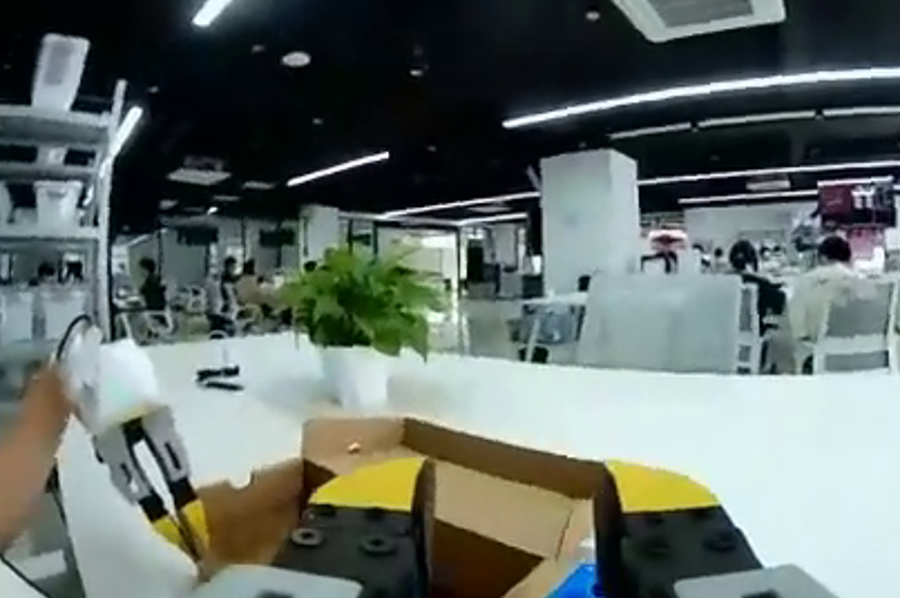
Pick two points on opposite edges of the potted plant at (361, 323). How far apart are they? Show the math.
Real size ≈ 27.1 cm
Edges: (321, 354), (423, 277)
Size in pixels = √((423 - 321)² + (354 - 277)²) = 128 px
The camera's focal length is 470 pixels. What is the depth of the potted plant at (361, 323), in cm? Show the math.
Depth = focal length · real size / size in pixels = 470 · 27.1 / 128 = 99.5 cm
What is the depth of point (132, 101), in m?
3.169
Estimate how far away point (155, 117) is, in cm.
357.9
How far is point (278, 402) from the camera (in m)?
0.898
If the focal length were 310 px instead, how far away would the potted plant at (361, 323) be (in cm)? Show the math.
Depth = focal length · real size / size in pixels = 310 · 27.1 / 128 = 65.6 cm
